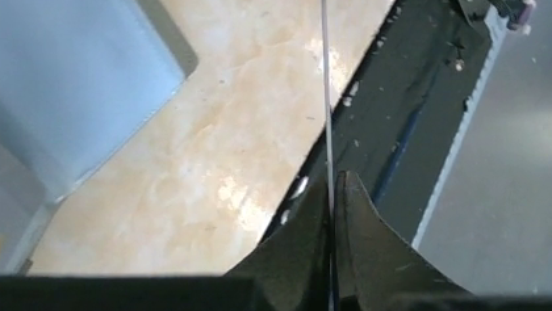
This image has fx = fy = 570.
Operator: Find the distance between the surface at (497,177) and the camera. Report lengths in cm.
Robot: 47.8 centimetres
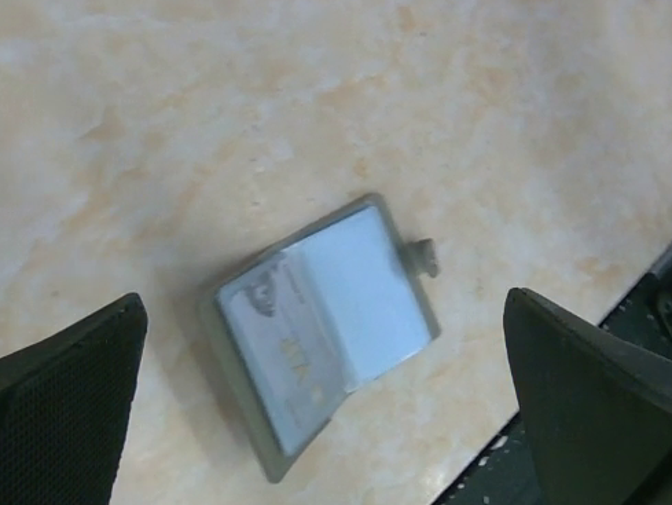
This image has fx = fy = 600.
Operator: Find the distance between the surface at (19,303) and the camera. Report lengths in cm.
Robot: 28.9 centimetres
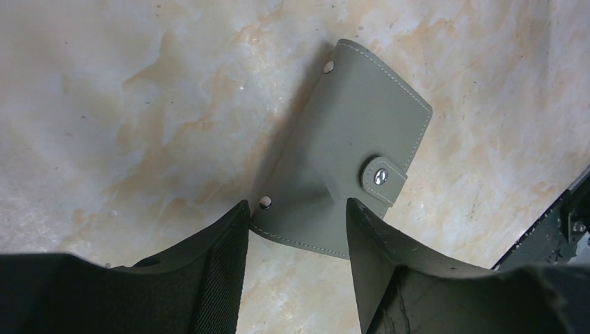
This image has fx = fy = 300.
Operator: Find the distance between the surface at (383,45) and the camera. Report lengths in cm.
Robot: 17.2 centimetres
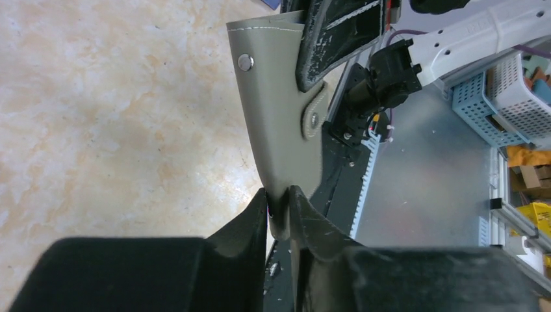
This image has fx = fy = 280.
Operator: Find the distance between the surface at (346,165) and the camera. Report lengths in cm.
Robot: 50.3 centimetres
